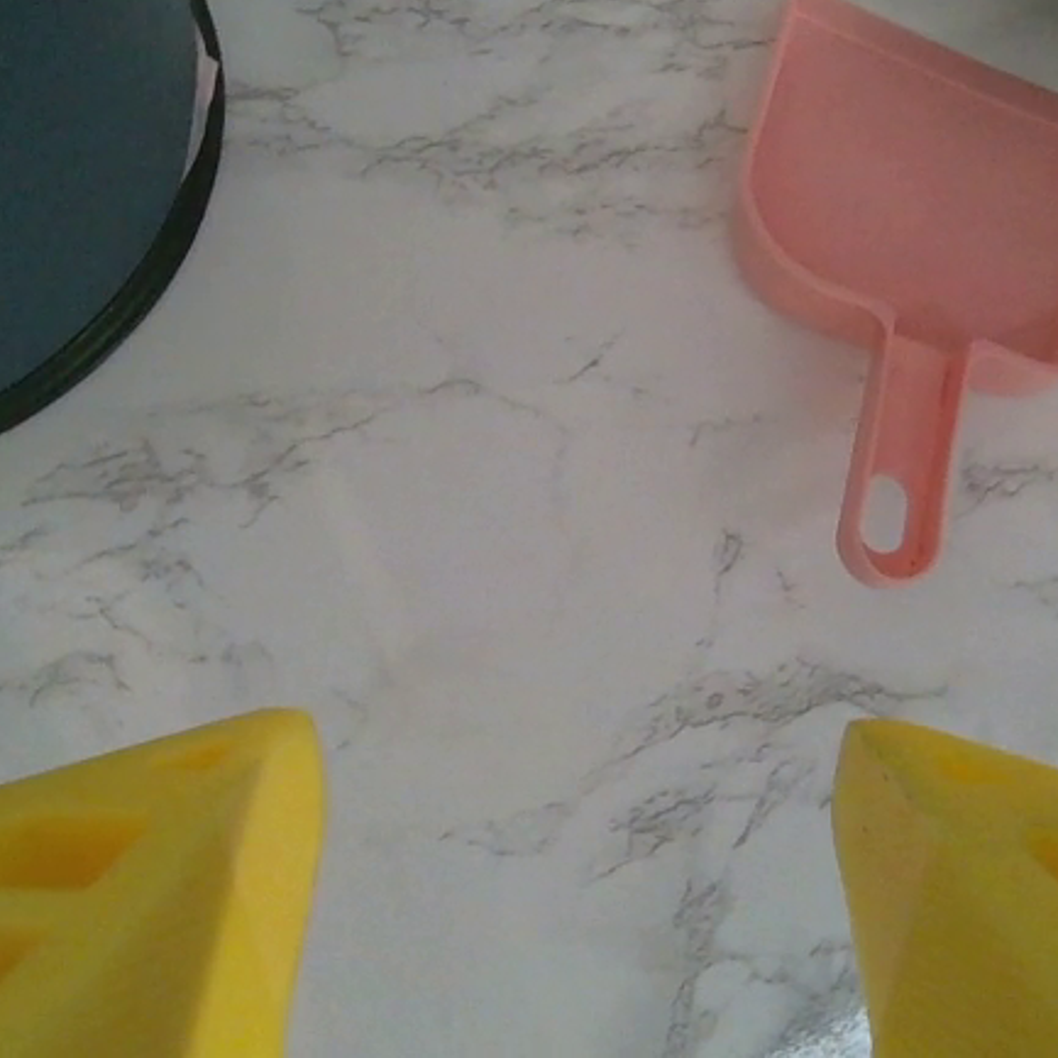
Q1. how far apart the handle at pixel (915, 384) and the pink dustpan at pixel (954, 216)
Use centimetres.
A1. It's about 8 cm.

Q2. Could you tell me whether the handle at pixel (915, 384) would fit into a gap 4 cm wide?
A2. Yes.

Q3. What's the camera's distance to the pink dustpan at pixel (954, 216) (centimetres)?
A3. 32 cm or so.

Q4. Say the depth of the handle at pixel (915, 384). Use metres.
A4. About 0.29 m.

